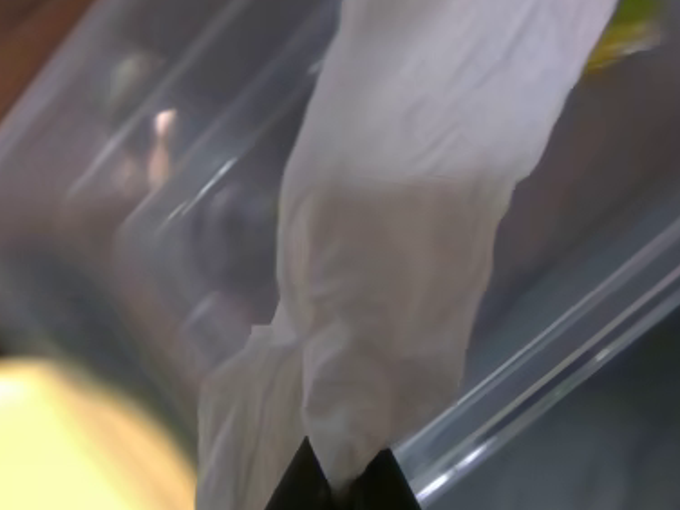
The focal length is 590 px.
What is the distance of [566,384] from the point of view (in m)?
0.210

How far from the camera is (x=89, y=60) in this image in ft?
0.825

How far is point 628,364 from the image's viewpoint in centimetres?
20.5

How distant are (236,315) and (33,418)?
9.8 cm

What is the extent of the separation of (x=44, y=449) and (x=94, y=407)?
39 millimetres

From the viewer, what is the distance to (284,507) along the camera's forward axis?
2.81 inches

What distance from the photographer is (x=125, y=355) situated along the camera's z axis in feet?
0.811

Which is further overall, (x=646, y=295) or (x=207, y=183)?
(x=207, y=183)

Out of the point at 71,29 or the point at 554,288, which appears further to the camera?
the point at 71,29

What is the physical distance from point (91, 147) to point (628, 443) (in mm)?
242

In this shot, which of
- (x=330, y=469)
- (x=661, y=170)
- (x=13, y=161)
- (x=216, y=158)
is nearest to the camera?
(x=330, y=469)

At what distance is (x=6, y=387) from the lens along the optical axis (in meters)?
0.238

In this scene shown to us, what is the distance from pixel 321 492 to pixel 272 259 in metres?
0.159

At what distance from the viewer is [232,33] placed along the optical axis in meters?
0.236

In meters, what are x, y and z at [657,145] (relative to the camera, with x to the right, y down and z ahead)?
(0.109, -0.038, 0.202)

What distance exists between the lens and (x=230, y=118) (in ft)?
0.775

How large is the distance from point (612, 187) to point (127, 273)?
0.191 metres

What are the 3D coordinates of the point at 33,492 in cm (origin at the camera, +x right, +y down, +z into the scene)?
(-13.5, 10.5, 25.3)

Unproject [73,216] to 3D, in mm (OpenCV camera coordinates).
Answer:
(-116, -17, 254)

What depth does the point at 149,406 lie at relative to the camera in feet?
0.804

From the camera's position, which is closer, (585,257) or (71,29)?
(585,257)

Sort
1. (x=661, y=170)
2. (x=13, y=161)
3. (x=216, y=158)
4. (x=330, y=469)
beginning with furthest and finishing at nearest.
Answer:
(x=13, y=161) > (x=216, y=158) > (x=661, y=170) > (x=330, y=469)
